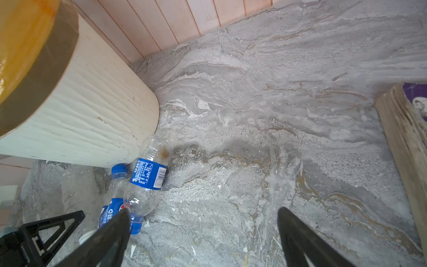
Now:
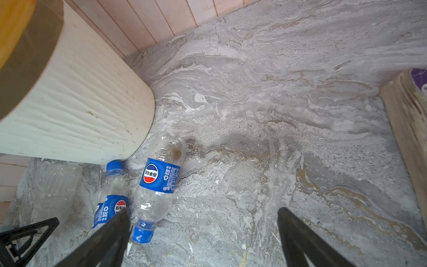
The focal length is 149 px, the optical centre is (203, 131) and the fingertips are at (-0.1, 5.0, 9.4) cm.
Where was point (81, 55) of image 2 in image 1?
[93, 65]
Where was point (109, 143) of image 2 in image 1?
[115, 148]
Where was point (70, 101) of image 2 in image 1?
[81, 107]
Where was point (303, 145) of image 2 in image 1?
[302, 152]
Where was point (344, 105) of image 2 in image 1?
[341, 115]
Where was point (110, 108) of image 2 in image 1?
[118, 114]
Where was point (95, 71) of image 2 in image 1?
[105, 80]
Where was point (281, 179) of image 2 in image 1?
[281, 185]
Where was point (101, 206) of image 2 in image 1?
[105, 209]
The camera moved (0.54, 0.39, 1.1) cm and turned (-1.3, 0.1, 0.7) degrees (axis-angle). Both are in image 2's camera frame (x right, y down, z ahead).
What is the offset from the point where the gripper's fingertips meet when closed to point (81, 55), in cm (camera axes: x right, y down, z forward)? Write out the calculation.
In image 1: (93, 65)
Lens distortion: small
Corrected for the turn = (93, 65) rotated by (1.3, -0.1, -0.7) degrees = (91, 62)
Shift in x = 91 - 81 = 10 px
Pixels from centre = 91 - 203 = -112 px
Depth = (focal length · move right - pixels from centre · move ahead) / shift = (149 · 0.54 - (-112) · 1.1) / 10 = (80.46 - (-123.2)) / 10 = 203.66 / 10 = 20.4 cm
Right of the camera ≈ -16.6 cm
Down from the camera ≈ -9.8 cm
Offset = (right, down, depth) - fingertips = (-16.6, -9.8, 20.4) - (-0.1, 5.0, 9.4) = (-16.5, -14.8, 11.0) cm
If I closed now, would that point be between the fingertips? no
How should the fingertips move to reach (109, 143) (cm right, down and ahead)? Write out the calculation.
In image 1: (115, 148)
Lens distortion: small
Corrected for the turn = (115, 148) rotated by (1.3, -0.1, -0.7) degrees = (115, 146)
Shift in x = 115 - 109 = 6 px, too small to triangulate
Depth ≈ 27.8 cm
Right of the camera = (x - centre x) · depth / focal length = (109 - 203) · 27.8 / 149 = -17.5 cm
Down from the camera = (y - centre y) · depth / focal length = (143 - 131) · 27.8 / 149 = 2.2 cm
Offset = (right, down, depth) - fingertips = (-17.5, 2.2, 27.8) - (-0.1, 5.0, 9.4) = (-17.4, -2.8, 18.4) cm
If I closed now, would that point be between the fingertips? no
